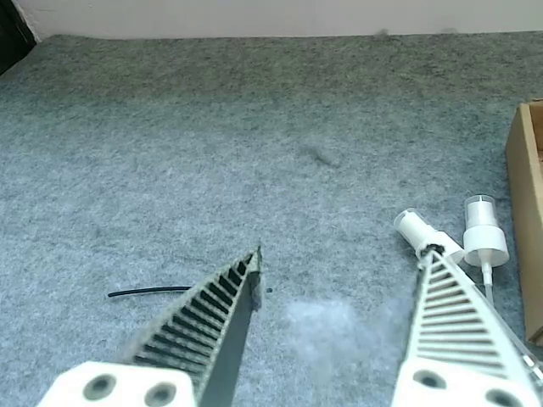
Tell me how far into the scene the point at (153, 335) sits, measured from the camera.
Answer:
9.3 cm
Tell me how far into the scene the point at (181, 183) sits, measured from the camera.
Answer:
31.1 cm
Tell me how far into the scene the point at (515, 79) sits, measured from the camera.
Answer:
32.9 cm
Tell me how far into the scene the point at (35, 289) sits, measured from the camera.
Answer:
26.8 cm
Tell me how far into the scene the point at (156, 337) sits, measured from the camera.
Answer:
9.3 cm
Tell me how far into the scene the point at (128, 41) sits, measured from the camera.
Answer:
47.3 cm
